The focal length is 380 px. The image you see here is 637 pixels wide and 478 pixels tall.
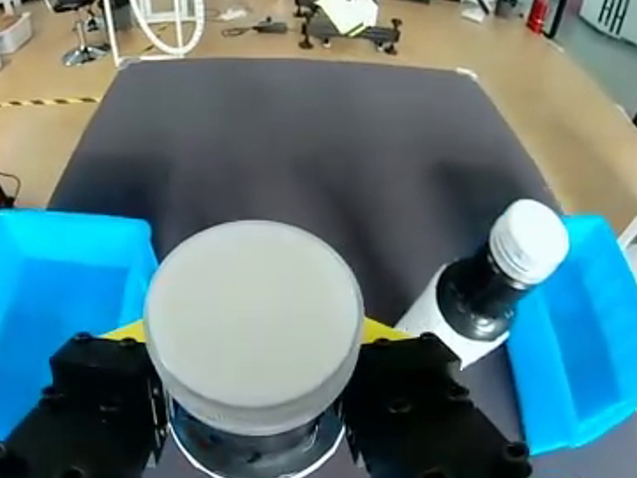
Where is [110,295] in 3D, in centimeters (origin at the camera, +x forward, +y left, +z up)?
(30.2, 18.7, -5.8)

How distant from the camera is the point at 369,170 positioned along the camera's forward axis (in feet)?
1.518

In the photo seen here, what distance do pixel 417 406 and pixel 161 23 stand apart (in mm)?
2943

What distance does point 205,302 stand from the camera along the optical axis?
0.066 m

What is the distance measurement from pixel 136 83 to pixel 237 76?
0.169m

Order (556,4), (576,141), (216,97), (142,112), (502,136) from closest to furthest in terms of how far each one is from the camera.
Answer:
(142,112)
(216,97)
(502,136)
(576,141)
(556,4)

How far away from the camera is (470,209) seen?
1.457 ft

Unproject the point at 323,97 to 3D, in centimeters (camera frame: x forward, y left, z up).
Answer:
(54.6, -1.1, 21.6)

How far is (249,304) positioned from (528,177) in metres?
0.551

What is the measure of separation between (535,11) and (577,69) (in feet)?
2.978

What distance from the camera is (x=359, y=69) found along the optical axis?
0.616 m

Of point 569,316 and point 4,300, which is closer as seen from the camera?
point 4,300

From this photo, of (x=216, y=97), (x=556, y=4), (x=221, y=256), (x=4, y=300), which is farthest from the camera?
(x=556, y=4)

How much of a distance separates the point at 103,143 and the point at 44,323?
26.3cm

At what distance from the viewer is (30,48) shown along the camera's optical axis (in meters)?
1.888

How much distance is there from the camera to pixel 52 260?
11.96 inches

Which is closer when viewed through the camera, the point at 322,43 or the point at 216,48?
the point at 216,48

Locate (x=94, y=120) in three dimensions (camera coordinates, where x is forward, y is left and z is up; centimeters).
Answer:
(44.8, 32.1, 16.2)

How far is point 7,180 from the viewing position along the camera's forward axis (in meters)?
1.209

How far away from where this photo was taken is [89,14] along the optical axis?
6.428 ft

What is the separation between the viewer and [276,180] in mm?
429

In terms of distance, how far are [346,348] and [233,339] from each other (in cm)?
2.0

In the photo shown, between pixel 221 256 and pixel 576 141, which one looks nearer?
pixel 221 256
